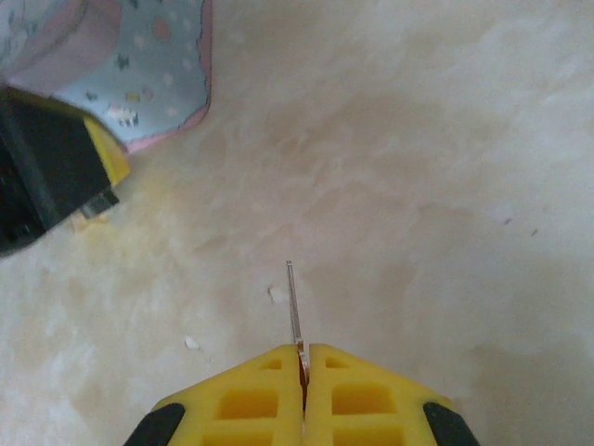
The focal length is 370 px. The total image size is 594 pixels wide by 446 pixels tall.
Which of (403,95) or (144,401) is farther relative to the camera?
(144,401)

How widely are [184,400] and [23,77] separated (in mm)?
166

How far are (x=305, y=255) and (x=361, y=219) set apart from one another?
0.089ft

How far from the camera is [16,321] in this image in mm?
253

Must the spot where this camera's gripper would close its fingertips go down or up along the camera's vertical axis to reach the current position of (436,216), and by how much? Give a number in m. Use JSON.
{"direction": "up", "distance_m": 0.039}

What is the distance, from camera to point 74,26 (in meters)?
0.14

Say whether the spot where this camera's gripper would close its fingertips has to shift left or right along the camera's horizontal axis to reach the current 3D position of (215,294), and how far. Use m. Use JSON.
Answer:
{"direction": "left", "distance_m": 0.038}

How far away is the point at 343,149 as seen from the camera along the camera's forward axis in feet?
0.51

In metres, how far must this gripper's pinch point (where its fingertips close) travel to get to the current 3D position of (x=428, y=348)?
0.05

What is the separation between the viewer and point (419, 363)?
120 millimetres

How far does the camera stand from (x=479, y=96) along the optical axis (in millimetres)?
131

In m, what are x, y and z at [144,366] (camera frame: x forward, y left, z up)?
(0.181, 0.077, -0.070)

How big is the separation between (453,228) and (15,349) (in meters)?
0.28

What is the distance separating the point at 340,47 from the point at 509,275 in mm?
121

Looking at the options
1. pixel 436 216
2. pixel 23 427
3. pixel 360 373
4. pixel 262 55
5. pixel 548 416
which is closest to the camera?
pixel 360 373

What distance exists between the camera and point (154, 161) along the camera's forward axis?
8.55 inches

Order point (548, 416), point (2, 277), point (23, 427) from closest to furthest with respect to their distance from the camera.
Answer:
point (548, 416)
point (23, 427)
point (2, 277)

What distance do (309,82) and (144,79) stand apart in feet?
0.26

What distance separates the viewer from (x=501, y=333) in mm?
111

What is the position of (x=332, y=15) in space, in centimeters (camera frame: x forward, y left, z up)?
(17.5, -1.7, 10.2)

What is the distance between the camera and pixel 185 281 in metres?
0.18

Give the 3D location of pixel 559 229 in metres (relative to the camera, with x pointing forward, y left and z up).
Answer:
(0.110, -0.080, -0.001)

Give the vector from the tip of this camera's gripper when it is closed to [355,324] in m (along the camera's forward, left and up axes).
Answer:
(0.041, -0.021, -0.001)

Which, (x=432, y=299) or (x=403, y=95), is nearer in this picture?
(x=432, y=299)

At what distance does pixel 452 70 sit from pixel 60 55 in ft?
0.52

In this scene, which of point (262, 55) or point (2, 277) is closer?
point (262, 55)

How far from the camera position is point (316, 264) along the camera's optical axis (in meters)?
0.15
